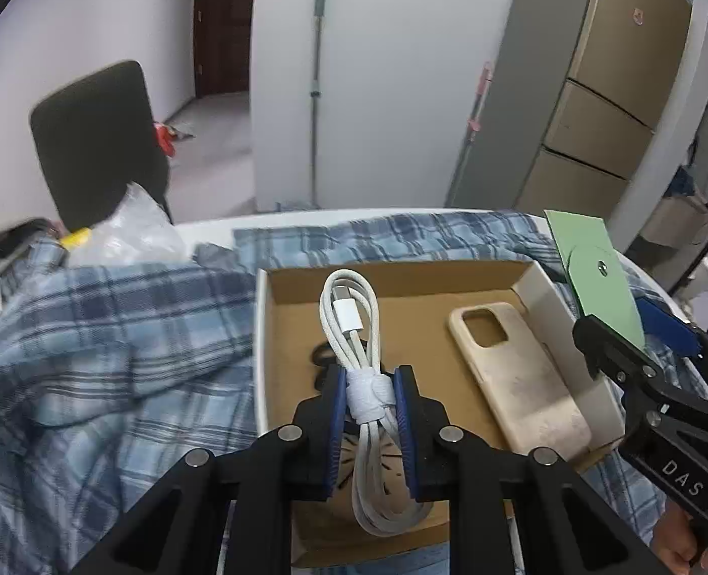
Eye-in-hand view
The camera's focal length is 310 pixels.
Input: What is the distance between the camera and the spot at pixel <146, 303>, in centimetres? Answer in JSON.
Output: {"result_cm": 17.6}
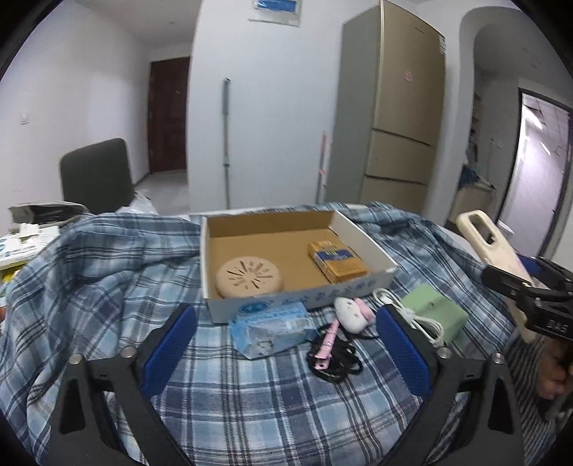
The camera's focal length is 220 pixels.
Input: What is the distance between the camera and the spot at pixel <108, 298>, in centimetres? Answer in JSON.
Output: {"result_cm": 18.4}
